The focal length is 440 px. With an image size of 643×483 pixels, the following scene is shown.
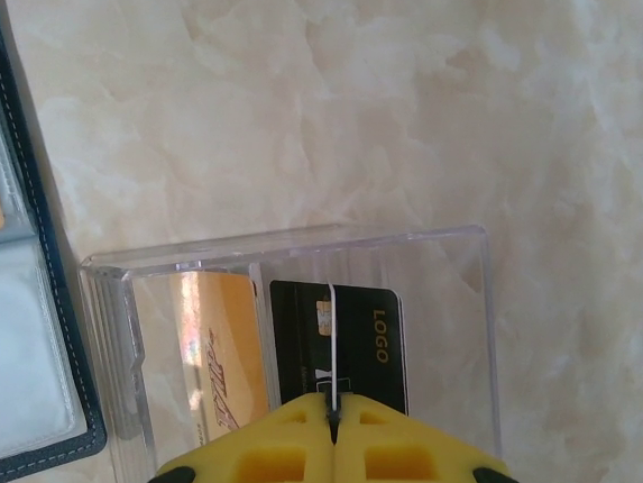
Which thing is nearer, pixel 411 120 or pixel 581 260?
pixel 411 120

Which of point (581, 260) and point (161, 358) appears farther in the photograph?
point (581, 260)

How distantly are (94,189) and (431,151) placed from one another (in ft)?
0.44

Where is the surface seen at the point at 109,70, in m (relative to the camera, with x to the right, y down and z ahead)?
(-0.072, -0.058, 0.152)

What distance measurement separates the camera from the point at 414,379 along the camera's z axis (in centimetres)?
19.5

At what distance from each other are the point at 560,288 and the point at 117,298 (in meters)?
0.20

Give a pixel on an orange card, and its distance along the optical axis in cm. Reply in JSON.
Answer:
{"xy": [216, 349], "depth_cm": 13.2}

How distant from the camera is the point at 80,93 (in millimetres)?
149

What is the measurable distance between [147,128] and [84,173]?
0.03 metres

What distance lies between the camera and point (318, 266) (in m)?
0.18

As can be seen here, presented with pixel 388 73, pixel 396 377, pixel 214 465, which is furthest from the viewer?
pixel 388 73

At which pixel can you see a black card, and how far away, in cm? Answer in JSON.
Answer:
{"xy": [361, 344], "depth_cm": 12.2}

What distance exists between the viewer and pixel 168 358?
16.1 cm

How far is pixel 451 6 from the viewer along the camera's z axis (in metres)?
0.19

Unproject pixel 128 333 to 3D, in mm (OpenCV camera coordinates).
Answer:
(-68, 32, 157)

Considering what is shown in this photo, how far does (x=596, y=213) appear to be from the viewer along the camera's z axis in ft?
0.74

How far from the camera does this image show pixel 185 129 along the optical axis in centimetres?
16.0

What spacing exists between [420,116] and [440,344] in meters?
0.10

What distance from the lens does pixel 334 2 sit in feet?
0.58
